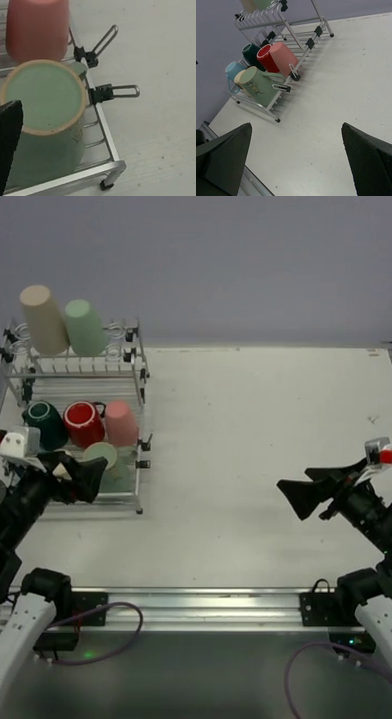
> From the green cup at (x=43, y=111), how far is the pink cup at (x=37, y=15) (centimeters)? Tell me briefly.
Between the green cup at (x=43, y=111) and the pink cup at (x=37, y=15), the distance is 11.7 centimeters.
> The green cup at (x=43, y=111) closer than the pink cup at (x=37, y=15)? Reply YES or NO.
YES
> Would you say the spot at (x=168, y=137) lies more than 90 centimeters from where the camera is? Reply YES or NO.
NO
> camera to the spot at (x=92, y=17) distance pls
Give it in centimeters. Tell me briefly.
The spot at (x=92, y=17) has a depth from the camera of 53.9 centimeters.
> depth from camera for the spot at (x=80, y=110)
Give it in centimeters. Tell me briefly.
From the lens, the spot at (x=80, y=110) is about 29.5 centimeters away.
